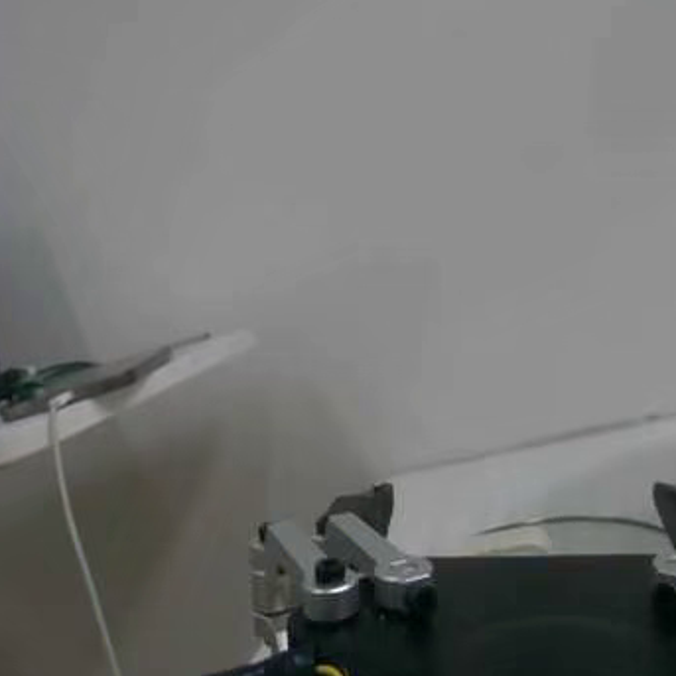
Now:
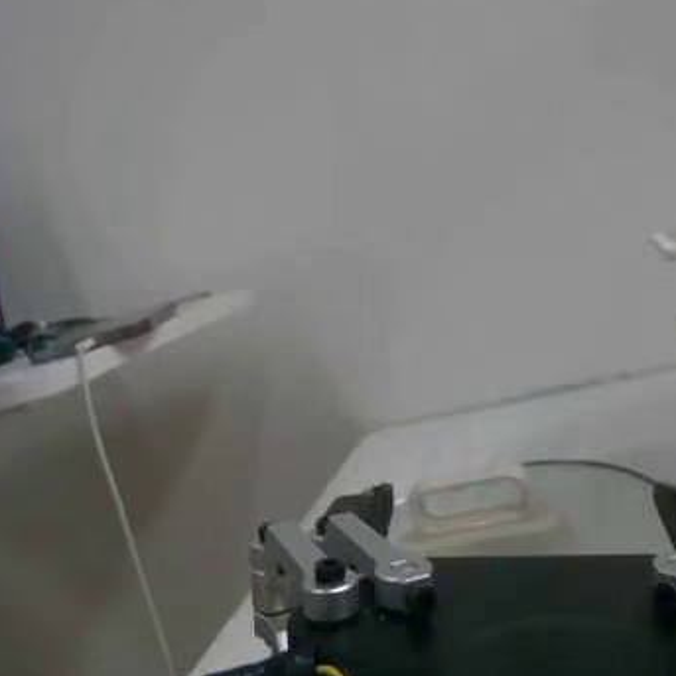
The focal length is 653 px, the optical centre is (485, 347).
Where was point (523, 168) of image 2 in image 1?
[541, 197]
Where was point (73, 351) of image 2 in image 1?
[47, 408]
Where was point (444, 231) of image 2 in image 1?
[458, 265]
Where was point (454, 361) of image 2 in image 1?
[470, 403]
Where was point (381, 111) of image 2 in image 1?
[390, 141]
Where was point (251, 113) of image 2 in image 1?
[255, 145]
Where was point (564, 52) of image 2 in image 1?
[583, 75]
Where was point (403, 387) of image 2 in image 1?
[416, 430]
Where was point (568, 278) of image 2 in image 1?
[591, 314]
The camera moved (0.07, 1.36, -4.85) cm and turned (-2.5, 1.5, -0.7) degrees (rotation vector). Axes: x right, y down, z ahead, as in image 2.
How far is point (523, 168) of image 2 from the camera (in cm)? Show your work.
Same point in image 1: (541, 197)
Lens distortion: small
With the camera's turn undone = (541, 197) rotated by (2.5, -1.5, 0.7) degrees = (526, 168)
Parallax in x = 526 - 523 = 3 px, too small to triangulate
Estimated depth ≈ 72.6 cm
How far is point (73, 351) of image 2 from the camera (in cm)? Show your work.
Same point in image 1: (47, 408)
Lens distortion: small
With the camera's turn undone = (47, 408) rotated by (2.5, -1.5, 0.7) degrees = (23, 375)
Parallax in x = 23 - 73 = -50 px
Pixels from centre = 23 - 485 = -462 px
Depth = (focal length * move right - pixels from centre * move ahead) / parallax = (653 * 0.07 - (-462) * (-4.85)) / (-50) = (45.71 - 2240.7) / (-50) = -2194.99 / (-50) = 43.9 cm
